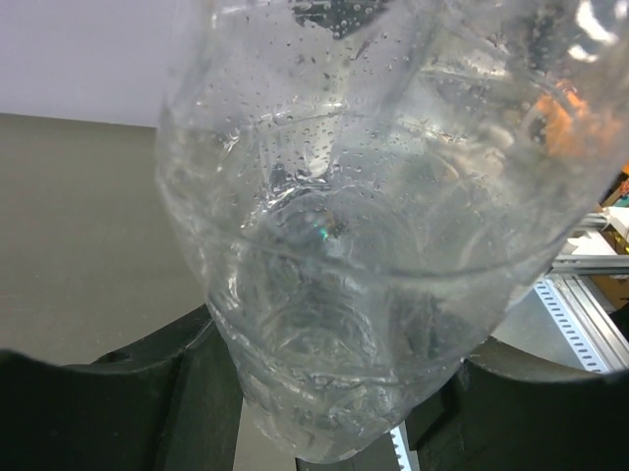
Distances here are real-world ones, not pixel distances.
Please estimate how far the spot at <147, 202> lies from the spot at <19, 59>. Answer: 34.1 centimeters.
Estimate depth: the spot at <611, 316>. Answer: 69.5 centimeters.
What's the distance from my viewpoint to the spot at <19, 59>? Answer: 64.5 centimeters.
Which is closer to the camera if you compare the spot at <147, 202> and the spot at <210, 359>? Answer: The spot at <210, 359>.
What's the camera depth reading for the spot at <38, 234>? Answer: 52.4 centimeters.
